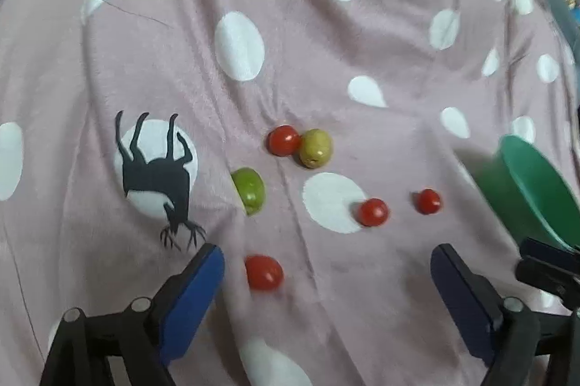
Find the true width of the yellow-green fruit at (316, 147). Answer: 3.3 centimeters.
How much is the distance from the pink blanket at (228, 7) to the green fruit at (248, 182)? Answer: 17.7 centimeters.
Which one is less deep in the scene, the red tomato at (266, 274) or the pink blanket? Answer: The red tomato.
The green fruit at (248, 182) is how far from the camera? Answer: 22.1 centimeters.
